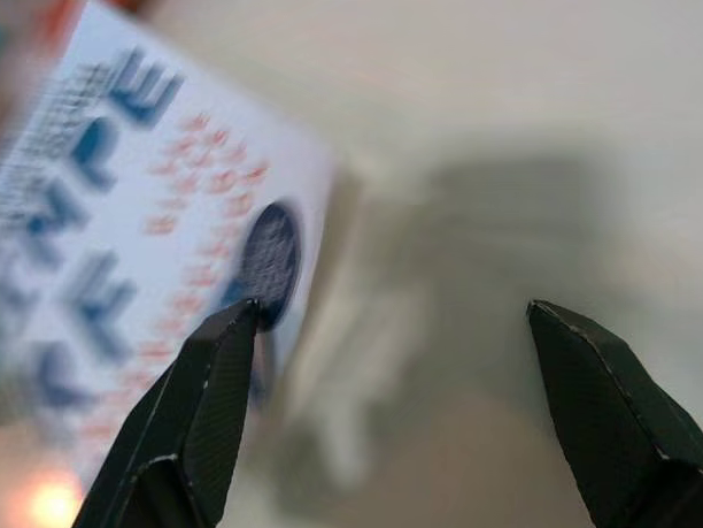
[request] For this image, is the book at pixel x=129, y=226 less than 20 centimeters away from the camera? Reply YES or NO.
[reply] YES.
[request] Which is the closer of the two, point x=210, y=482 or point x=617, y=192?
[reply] point x=210, y=482
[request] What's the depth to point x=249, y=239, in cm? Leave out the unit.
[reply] 11.5
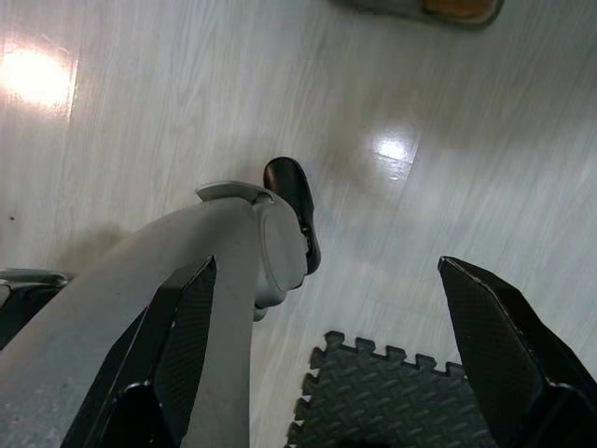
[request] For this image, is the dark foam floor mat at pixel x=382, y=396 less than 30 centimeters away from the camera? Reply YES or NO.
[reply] NO.
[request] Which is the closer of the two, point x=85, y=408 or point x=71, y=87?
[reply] point x=85, y=408
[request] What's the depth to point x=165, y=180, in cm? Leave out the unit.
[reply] 64.2
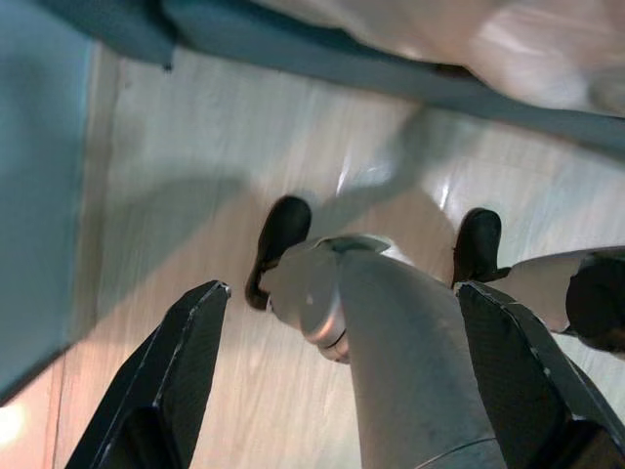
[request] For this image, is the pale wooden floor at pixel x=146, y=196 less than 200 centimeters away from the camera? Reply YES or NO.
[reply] YES.
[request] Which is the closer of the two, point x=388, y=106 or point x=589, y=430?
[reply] point x=589, y=430
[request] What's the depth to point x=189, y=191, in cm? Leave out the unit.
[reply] 61.6
